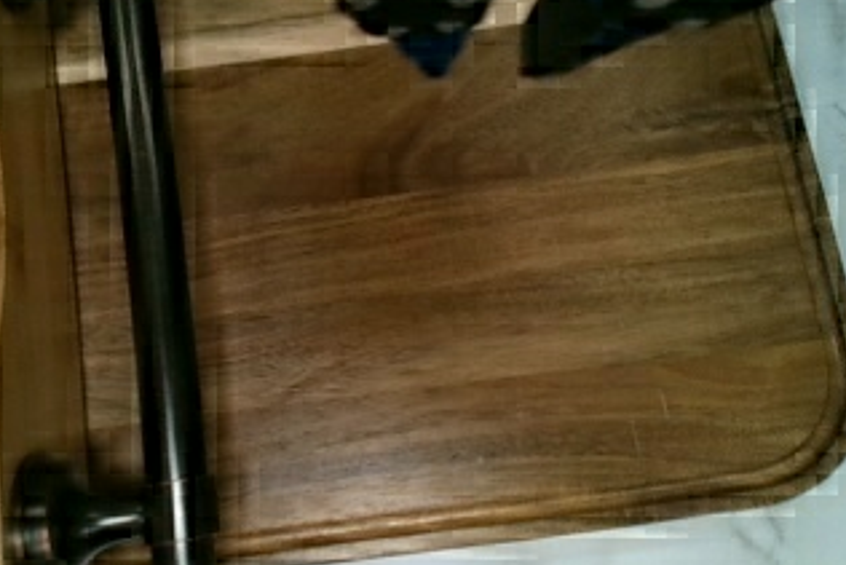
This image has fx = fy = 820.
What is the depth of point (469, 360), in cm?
35.0
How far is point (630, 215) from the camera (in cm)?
36.1
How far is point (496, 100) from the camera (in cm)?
37.6
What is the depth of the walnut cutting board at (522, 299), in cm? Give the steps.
True span ≈ 22.1 cm
Edge pixels: (490, 34), (550, 531)
Span in pixels = √((550 − 490)² + (531 − 34)²) = 501 px
Depth = focal length × true span ÷ span in pixels = 820 × 22.1 ÷ 501 = 36.2 cm
